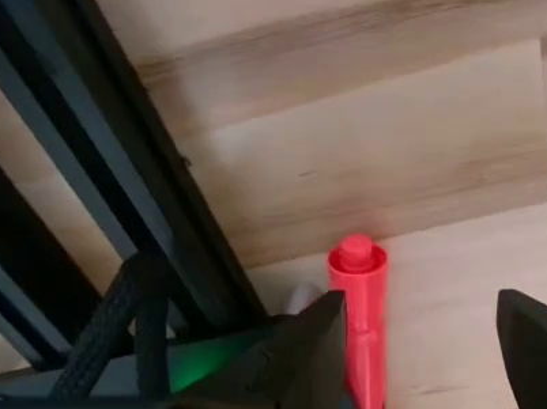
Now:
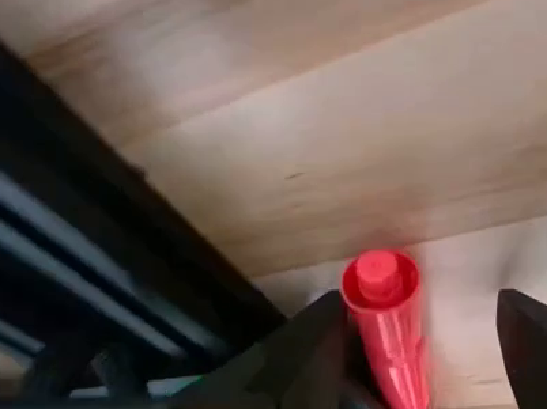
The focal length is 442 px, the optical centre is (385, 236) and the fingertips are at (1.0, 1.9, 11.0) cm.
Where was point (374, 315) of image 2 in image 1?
[353, 280]
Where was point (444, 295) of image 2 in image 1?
[399, 289]
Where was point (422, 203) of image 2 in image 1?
[391, 201]
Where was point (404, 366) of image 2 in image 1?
[369, 342]
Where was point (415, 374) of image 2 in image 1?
[377, 361]
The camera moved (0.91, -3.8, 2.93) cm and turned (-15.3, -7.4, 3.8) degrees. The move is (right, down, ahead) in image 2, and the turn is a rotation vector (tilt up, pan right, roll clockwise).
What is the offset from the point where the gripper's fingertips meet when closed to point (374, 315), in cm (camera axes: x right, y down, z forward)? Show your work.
In image 1: (353, 280)
Lens distortion: small
With the camera's turn undone = (353, 280) rotated by (15.3, 7.4, -3.8) degrees = (409, 161)
Parallax in y = 161 − 315 = -154 px
Pixels from centre = 161 − 236 = -75 px
Depth = (focal length × move down − pixels from centre × move ahead) ÷ parallax = (442 × (-3.8) − (-75) × 2.93) ÷ (-154) = (-1679.6 − (-219.75)) ÷ (-154) = -1459.85 ÷ (-154) = 9.5 cm
Right of the camera = (x − centre x) × depth ÷ focal length = (374 − 385) × 9.5 ÷ 442 = -0.2 cm
Down from the camera = (y − centre y) × depth ÷ focal length = (315 − 236) × 9.5 ÷ 442 = 1.7 cm
Offset = (right, down, depth) − fingertips = (-0.2, 1.7, 9.5) − (1.0, 1.9, 11.0) = (-1.2, -0.2, -1.5) cm
Between the fingers? yes
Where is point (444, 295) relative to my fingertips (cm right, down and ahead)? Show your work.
In image 1: (399, 289)
Lens distortion: small
With the camera's turn undone = (399, 289) rotated by (15.3, 7.4, -3.8) degrees = (457, 167)
Parallax in y = 167 − 295 = -128 px
Pixels from centre = 167 − 236 = -69 px
Depth = (focal length × move down − pixels from centre × move ahead) ÷ parallax = (442 × (-3.8) − (-69) × 2.93) ÷ (-128) = (-1679.6 − (-202.17)) ÷ (-128) = -1477.43 ÷ (-128) = 11.5 cm
Right of the camera = (x − centre x) × depth ÷ focal length = (444 − 385) × 11.5 ÷ 442 = 1.5 cm
Down from the camera = (y − centre y) × depth ÷ focal length = (295 − 236) × 11.5 ÷ 442 = 1.5 cm
Offset = (right, down, depth) − fingertips = (1.5, 1.5, 11.5) − (1.0, 1.9, 11.0) = (0.5, -0.4, 0.5) cm
Between the fingers? maybe
